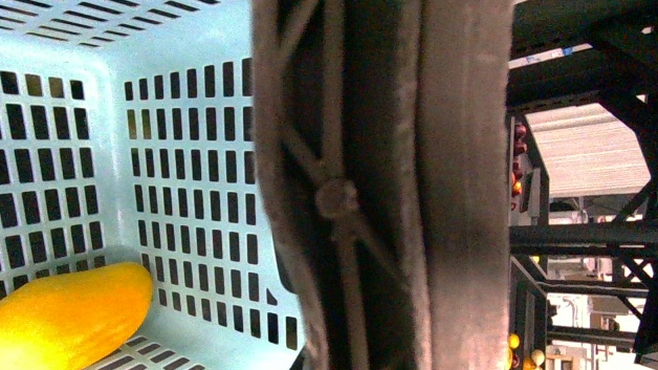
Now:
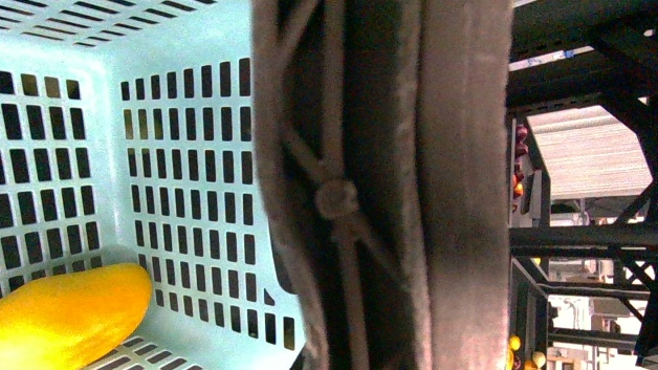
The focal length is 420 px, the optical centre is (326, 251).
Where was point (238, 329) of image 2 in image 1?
[241, 329]
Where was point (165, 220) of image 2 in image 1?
[168, 220]
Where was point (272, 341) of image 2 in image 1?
[275, 340]
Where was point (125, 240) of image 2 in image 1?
[128, 240]
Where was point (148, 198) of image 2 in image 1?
[151, 198]
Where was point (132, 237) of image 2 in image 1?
[135, 237]
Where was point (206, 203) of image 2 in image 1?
[209, 203]
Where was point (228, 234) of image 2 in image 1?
[231, 233]
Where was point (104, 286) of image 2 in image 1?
[102, 285]
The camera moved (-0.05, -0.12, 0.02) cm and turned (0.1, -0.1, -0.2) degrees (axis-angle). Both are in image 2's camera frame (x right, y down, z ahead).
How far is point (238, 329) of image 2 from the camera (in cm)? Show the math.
Match in image 1: (241, 329)
Lens distortion: small
Corrected for the turn = (241, 329) rotated by (-0.1, 0.1, 0.2) degrees = (241, 329)
Shift in x = 241 − 238 = 3 px, too small to triangulate
Depth by eye ≈ 30.0 cm
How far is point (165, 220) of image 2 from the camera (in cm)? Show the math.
Match in image 1: (168, 220)
Lens distortion: small
Corrected for the turn = (168, 220) rotated by (-0.1, 0.1, 0.2) degrees = (169, 220)
Shift in x = 169 − 165 = 4 px, too small to triangulate
Depth by eye ≈ 30.5 cm
